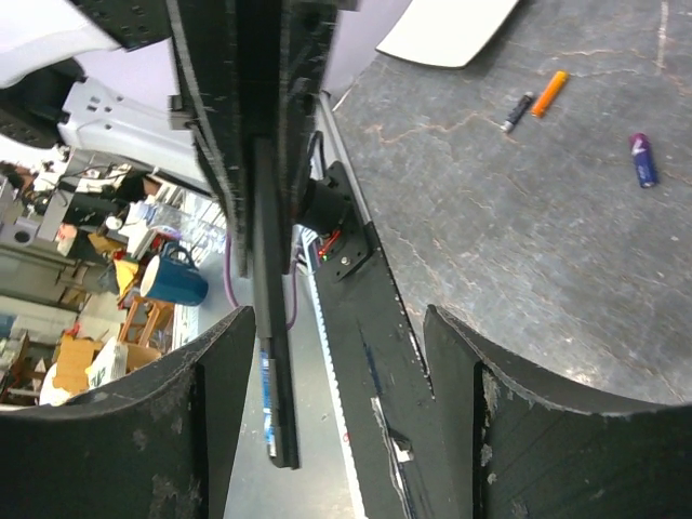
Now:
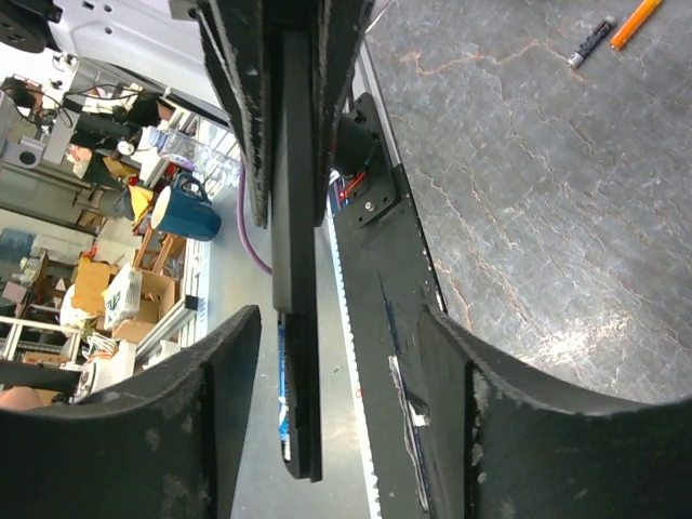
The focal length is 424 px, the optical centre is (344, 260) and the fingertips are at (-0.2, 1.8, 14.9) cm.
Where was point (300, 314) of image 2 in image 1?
[277, 335]
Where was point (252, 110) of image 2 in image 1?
[235, 193]
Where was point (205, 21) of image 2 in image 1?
[199, 132]
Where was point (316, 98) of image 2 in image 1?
[279, 182]
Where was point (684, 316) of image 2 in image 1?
[615, 332]
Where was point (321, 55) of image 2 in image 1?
[280, 153]
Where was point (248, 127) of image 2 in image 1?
[232, 204]
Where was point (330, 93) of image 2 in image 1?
[289, 177]
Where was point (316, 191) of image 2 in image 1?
[283, 246]
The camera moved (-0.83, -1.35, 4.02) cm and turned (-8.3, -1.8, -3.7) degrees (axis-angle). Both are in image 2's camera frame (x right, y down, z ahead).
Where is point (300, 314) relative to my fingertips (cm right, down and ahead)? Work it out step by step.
Same point in image 1: (277, 335)
Lens distortion: small
Corrected for the turn = (277, 335) rotated by (8.3, 1.8, 3.7) degrees = (289, 269)
Disparity in y = 269 − 314 = -45 px
Pixels from centre = 269 − 260 = 9 px
Depth = (focal length × move down − pixels from centre × move ahead) ÷ disparity = (424 × (-1.35) − 9 × 4.02) ÷ (-45) = (-572.4 − 36.18) ÷ (-45) = -608.58 ÷ (-45) = 13.5 cm
Right of the camera = (x − centre x) × depth ÷ focal length = (300 − 344) × 13.5 ÷ 424 = -1.4 cm
Down from the camera = (y − centre y) × depth ÷ focal length = (314 − 260) × 13.5 ÷ 424 = 1.7 cm
From the fingertips = (right, down, depth) − fingertips = (-1.4, 1.7, 13.5) − (-0.2, 1.8, 14.9) = (-1.2, -0.1, -1.4) cm
Between the fingers? maybe
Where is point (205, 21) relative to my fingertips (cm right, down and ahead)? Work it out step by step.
Same point in image 1: (199, 132)
Lens distortion: too large to triangulate
Depth ≈ 14.9 cm
Right of the camera = (x − centre x) × depth ÷ focal length = (205 − 344) × 14.9 ÷ 424 = -4.9 cm
Down from the camera = (y − centre y) × depth ÷ focal length = (21 − 260) × 14.9 ÷ 424 = -8.4 cm
From the fingertips = (right, down, depth) − fingertips = (-4.9, -8.4, 14.9) − (-0.2, 1.8, 14.9) = (-4.7, -10.2, 0.0) cm
Between the fingers? no
